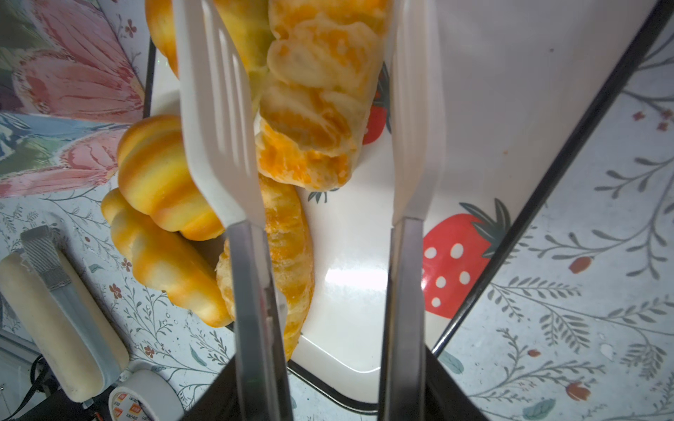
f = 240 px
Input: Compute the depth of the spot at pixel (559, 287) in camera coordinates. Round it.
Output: About 0.14 m.
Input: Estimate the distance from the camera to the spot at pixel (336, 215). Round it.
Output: About 0.17 m.
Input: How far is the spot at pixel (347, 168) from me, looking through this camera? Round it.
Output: About 0.13 m.
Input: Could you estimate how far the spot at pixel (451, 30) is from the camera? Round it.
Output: About 0.13 m.
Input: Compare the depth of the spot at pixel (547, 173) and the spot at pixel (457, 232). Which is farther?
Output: The spot at pixel (457, 232).
